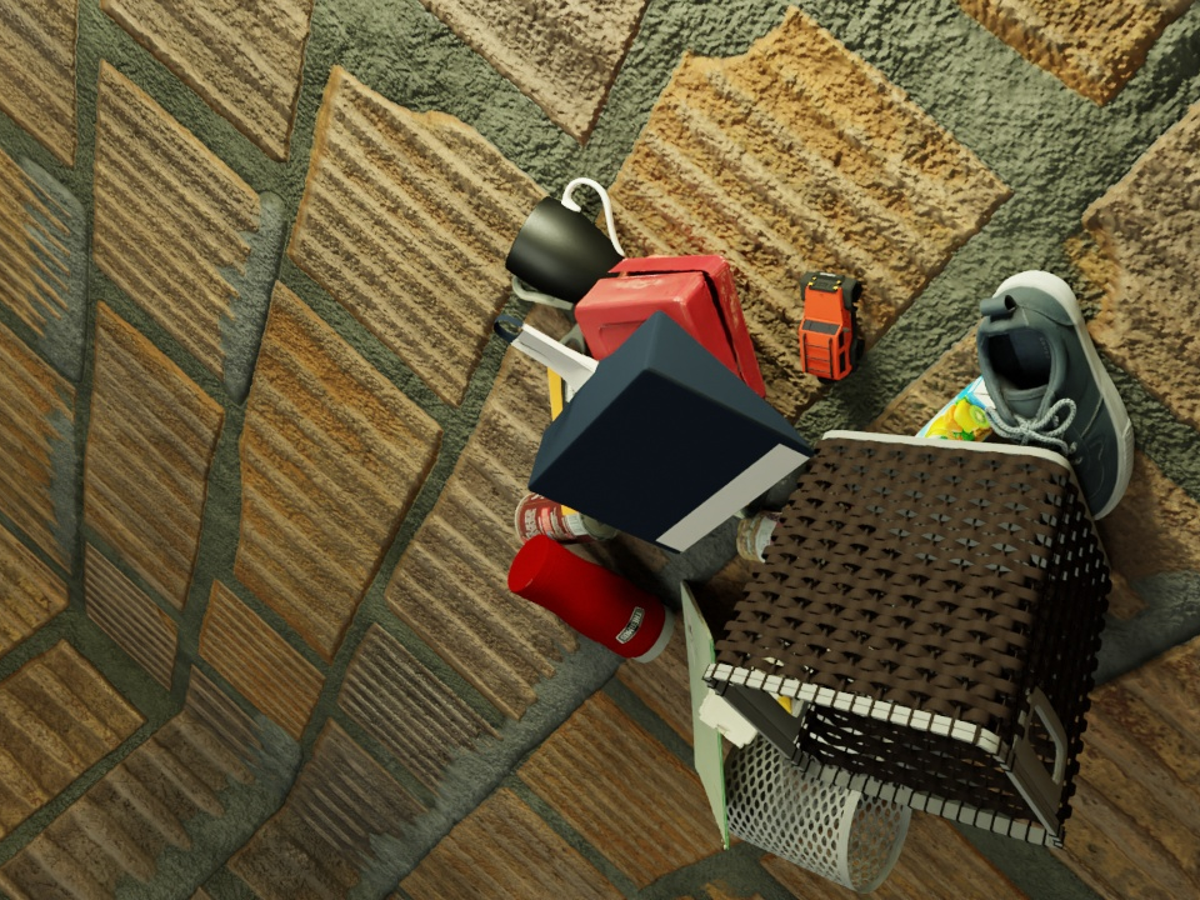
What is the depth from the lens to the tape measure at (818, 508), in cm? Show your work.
Edge pixels: (784, 515), (845, 520)
Real size across the view ≈ 6.1 cm
Size in pixels = √((845 - 784)² + (520 - 515)²) = 61 px
Focal length ≈ 1150 px
Distance from the camera = focal length · real size / size in pixels = 1150 · 6.1 / 61 = 115.0 cm
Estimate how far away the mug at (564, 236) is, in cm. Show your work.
Edge pixels: (515, 293), (610, 201)
Real size across the view ≈ 12.7 cm
Size in pixels = √((610 - 515)² + (293 - 201)²) = 132 px
Distance from the camera = focal length · real size / size in pixels = 1150 · 12.7 / 132 = 110.6 cm
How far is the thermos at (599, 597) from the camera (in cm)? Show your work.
Edge pixels: (514, 557), (668, 643)
Real size across the view ≈ 21.2 cm
Size in pixels = √((668 - 514)² + (643 - 557)²) = 176 px
Distance from the camera = focal length · real size / size in pixels = 1150 · 21.2 / 176 = 138.5 cm
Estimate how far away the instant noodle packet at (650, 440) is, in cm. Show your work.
Edge pixels: (716, 359), (587, 515)
Real size across the view ≈ 20.7 cm
Size in pixels = √((716 - 587)² + (515 - 359)²) = 202 px
Distance from the camera = focal length · real size / size in pixels = 1150 · 20.7 / 202 = 117.8 cm
